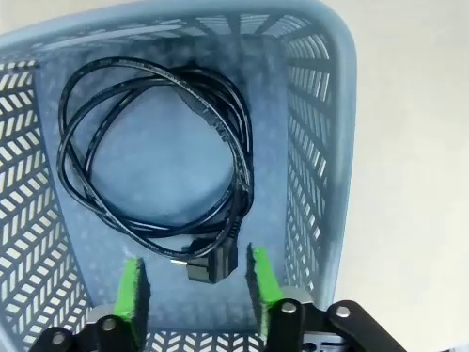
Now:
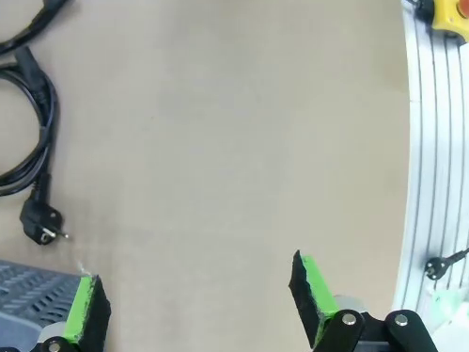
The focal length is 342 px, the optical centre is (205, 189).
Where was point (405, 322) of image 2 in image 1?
on the gripper
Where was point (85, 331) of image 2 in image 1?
on the gripper
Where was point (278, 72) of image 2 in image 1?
out of view
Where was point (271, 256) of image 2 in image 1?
out of view
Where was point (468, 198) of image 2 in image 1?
out of view
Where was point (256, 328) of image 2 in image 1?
[464, 87]
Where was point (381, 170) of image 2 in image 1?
out of view
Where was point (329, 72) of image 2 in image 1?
out of view
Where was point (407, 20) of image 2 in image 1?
out of view
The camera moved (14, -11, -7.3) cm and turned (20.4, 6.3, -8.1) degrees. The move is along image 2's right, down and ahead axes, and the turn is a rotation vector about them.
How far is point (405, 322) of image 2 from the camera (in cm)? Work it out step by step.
Same point in image 1: it moves with the camera, so can't triangulate
Depth by eye ~ 8.9 cm
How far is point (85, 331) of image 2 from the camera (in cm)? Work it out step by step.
Same point in image 1: it moves with the camera, so can't triangulate
Depth by eye ~ 10.2 cm
